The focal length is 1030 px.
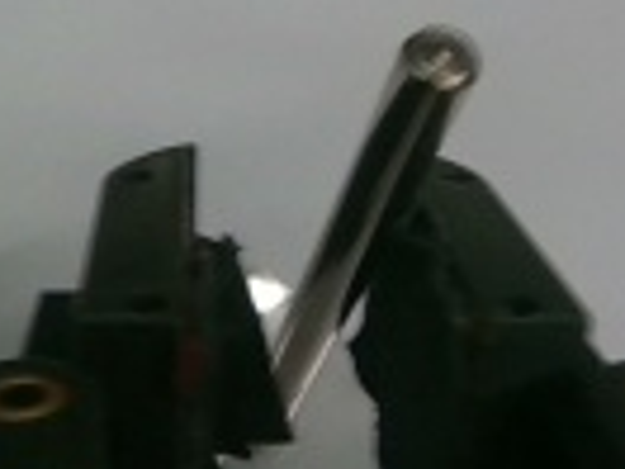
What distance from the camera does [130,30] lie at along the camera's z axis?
0.16 metres

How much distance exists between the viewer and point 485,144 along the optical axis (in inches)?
6.65

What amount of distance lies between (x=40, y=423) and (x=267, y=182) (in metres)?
0.09

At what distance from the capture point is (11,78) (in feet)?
0.50

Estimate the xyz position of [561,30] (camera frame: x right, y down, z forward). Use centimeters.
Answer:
(4.4, -3.7, 18.9)

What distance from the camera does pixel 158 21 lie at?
16.7 centimetres

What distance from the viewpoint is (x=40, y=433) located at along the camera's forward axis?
0.224ft

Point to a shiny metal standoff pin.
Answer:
(371, 206)

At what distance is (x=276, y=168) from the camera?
156 millimetres

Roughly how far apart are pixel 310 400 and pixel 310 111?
55mm

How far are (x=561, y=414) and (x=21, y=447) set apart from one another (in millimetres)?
39

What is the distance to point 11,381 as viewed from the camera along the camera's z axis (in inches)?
2.85

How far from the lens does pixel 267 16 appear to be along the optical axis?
0.569 feet

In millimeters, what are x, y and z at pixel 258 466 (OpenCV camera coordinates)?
(-7, 29, 130)
